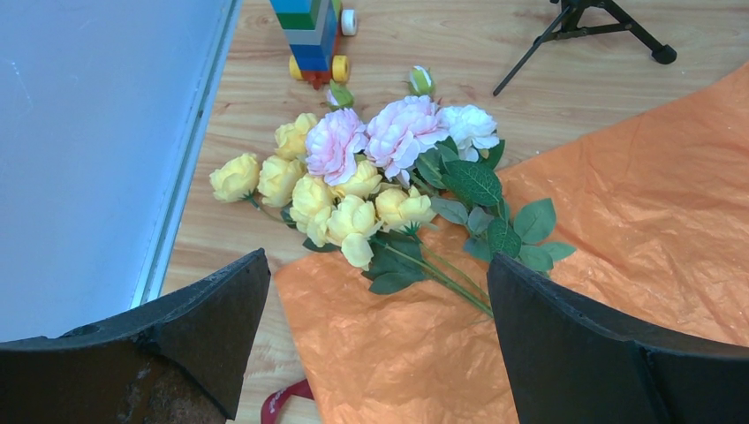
side shift to align with the dark red ribbon = left 2.7in
remaining TCP advance to the dark red ribbon = 0.4in
